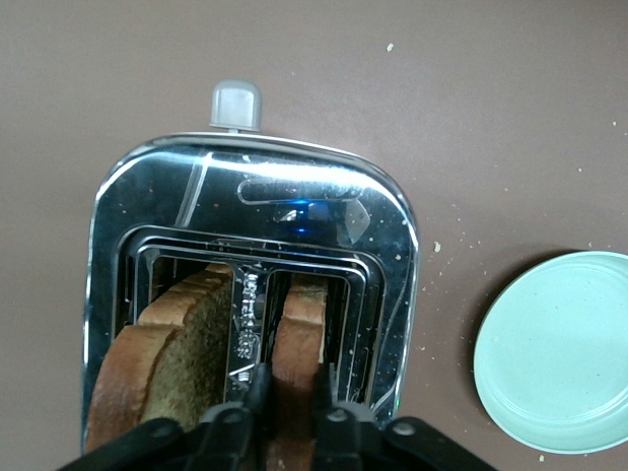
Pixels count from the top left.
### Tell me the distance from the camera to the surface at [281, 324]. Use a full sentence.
The distance between the lens and the surface at [281, 324] is 16.0 centimetres.

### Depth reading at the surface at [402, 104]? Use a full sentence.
The z-distance from the camera to the surface at [402, 104] is 33.8 centimetres.

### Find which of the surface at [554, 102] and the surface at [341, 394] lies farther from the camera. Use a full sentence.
In this photo, of the surface at [554, 102] and the surface at [341, 394], the more distant one is the surface at [554, 102].

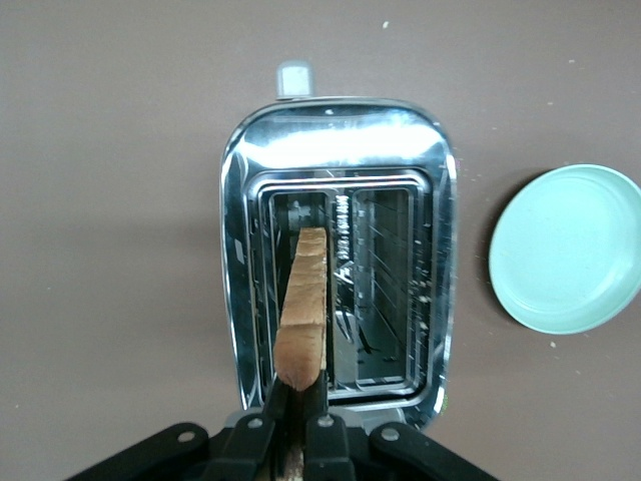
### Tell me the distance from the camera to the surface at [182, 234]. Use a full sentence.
The distance between the lens and the surface at [182, 234] is 41.7 centimetres.

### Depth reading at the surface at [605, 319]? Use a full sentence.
The z-distance from the camera to the surface at [605, 319] is 45.8 centimetres.

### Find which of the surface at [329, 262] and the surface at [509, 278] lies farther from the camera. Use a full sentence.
In this photo, of the surface at [329, 262] and the surface at [509, 278], the more distant one is the surface at [509, 278].

